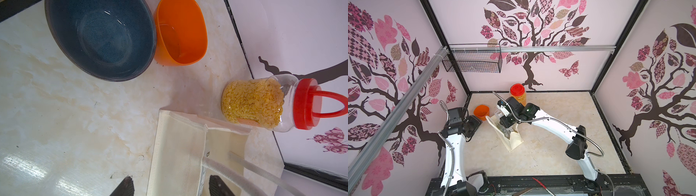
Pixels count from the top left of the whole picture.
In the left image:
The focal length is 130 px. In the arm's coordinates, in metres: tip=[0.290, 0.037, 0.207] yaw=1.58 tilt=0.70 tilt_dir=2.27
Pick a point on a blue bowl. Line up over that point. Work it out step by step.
Blue bowl: at (101, 38)
Where the gripper would land: (116, 135)
Gap right in the picture ≈ -0.025 m
Gap up in the picture ≈ 0.165 m
Picture right, in the arm's axes = (cos(yaw), sin(yaw)) = (cos(1.58), sin(1.58)) = (-0.009, 1.000)
Picture up, in the arm's axes = (-sin(yaw), cos(yaw)) = (-1.000, -0.009)
Move = gap right · picture right + gap up · picture up = -0.025 · (-0.009, 1.000) + 0.165 · (-1.000, -0.009) = (-0.165, -0.026) m
New position = tip + move = (0.290, 0.037) + (-0.165, -0.026) = (0.125, 0.011) m
Distance to move = √((-0.165)² + (-0.026)²) = 0.167 m
Already lined up (within 0.02 m)? 0.167 ≥ 0.02, so no
